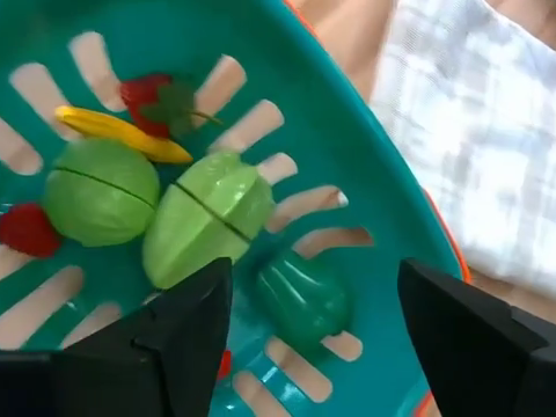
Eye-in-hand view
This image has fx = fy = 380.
Question: How far laterally do the gripper fingers have to travel to be aligned with the red berry?
[A] 3 inches left [B] 3 inches right
Answer: [A]

Question: Would you say the red ball is left or right of the gripper?
[A] right [B] left
Answer: [B]

